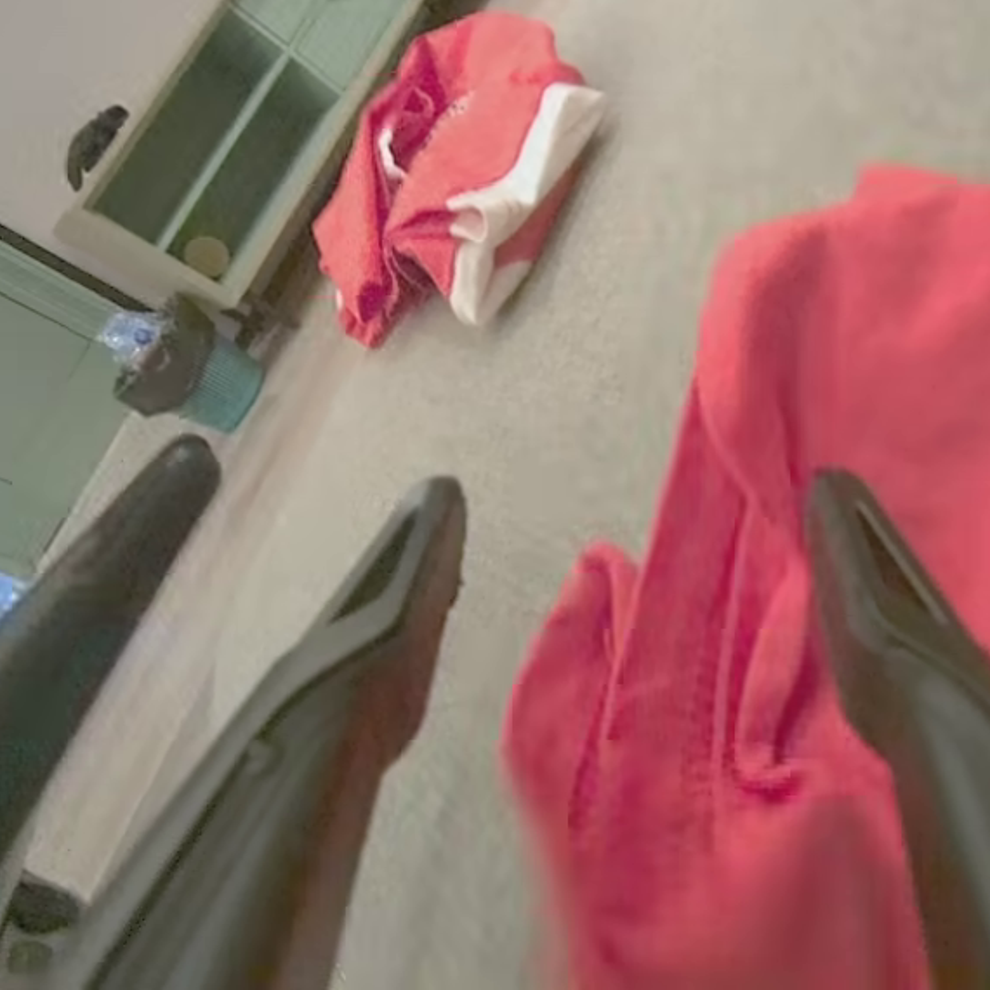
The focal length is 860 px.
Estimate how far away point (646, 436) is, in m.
0.234
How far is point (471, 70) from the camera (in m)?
0.424
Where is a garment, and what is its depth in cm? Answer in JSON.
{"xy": [480, 124], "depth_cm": 36.8}
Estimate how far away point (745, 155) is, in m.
0.265
